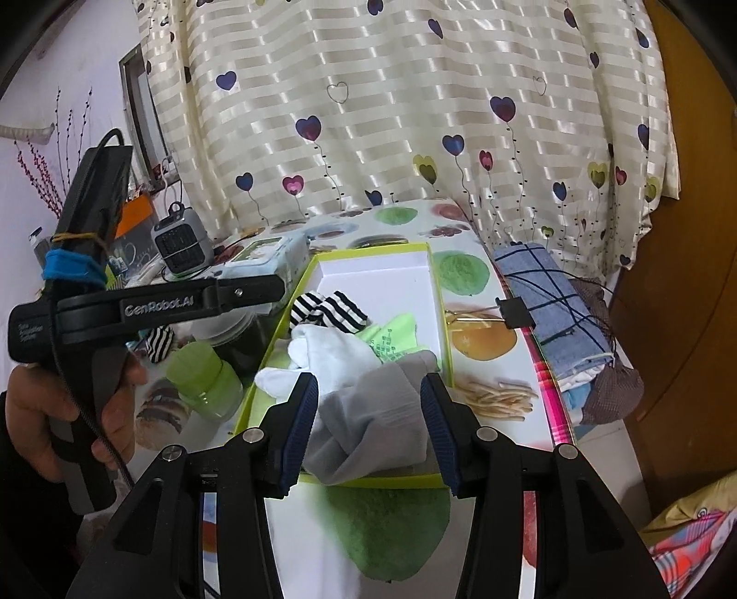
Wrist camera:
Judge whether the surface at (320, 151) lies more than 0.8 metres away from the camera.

No.

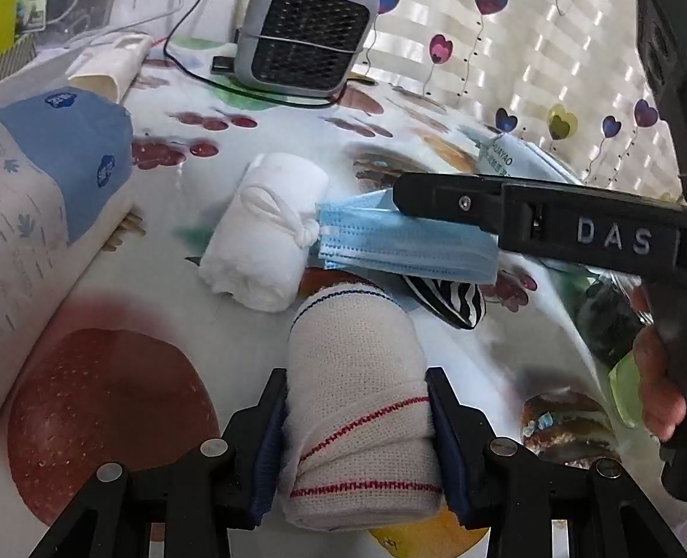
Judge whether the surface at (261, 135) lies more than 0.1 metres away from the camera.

Yes.

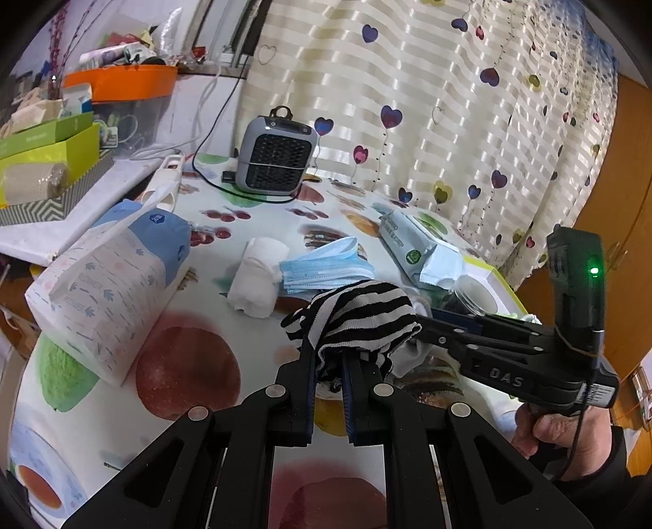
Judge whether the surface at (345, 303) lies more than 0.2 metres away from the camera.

No.

